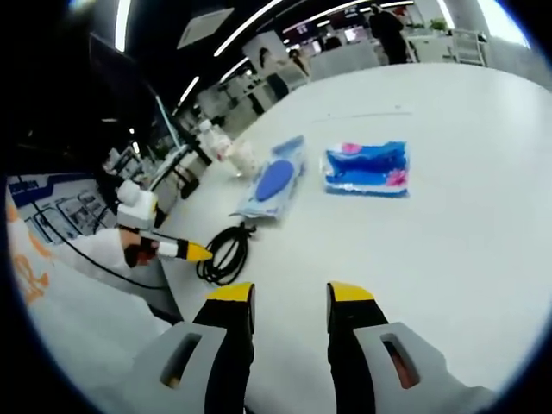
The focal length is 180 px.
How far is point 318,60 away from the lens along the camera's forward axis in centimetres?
88.8

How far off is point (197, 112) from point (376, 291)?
5.20 metres

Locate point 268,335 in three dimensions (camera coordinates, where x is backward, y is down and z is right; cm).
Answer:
(-16.6, 15.2, -2.0)

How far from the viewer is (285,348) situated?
5.75 inches

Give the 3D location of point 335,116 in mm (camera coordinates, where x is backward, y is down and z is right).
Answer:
(-451, -234, 134)

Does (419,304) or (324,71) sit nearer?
(419,304)

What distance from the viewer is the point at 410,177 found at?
208 mm

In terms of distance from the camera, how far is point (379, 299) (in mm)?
140

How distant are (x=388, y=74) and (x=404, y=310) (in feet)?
2.60

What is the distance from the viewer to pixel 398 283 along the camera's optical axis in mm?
139

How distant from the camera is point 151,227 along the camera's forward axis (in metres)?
0.25

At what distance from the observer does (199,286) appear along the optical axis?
273 millimetres

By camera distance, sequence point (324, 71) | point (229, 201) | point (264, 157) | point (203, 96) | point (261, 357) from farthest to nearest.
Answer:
point (203, 96) → point (324, 71) → point (264, 157) → point (229, 201) → point (261, 357)

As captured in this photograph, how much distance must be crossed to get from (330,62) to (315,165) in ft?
3.15

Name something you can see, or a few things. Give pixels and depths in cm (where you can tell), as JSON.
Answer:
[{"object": "cable", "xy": [222, 252]}, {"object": "tissue pack", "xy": [366, 168], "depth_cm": 24.6}]

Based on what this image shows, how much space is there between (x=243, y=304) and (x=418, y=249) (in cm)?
17.3

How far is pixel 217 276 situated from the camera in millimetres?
257

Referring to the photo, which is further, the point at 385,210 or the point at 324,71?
the point at 324,71
